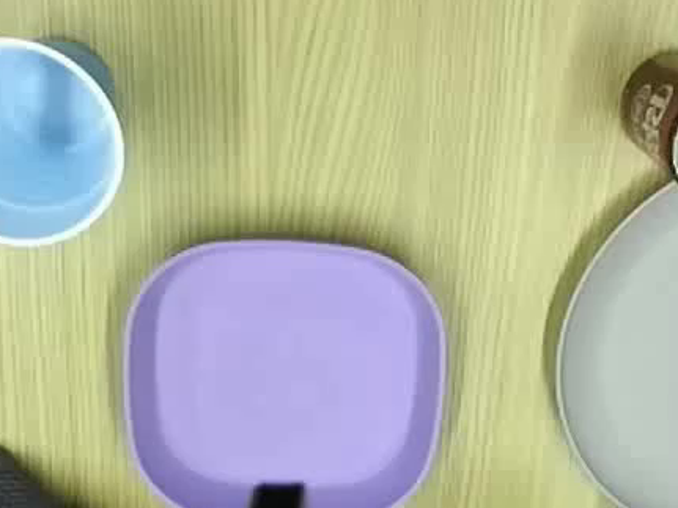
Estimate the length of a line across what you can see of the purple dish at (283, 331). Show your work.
Actual span ≈ 18.6 cm
Edge pixels: (124, 375), (442, 389)
Apparent span = √((442 - 124)² + (389 - 375)²) = 318 px
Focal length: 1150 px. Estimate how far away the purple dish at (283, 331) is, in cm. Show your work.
Depth = focal length · actual span / apparent span = 1150 · 18.6 / 318 = 67.3 cm
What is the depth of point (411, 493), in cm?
70.4
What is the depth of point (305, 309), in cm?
67.1
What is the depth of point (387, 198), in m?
0.647
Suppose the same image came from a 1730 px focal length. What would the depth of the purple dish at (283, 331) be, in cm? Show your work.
Depth = focal length · actual span / apparent span = 1730 · 18.6 / 318 = 101.2 cm
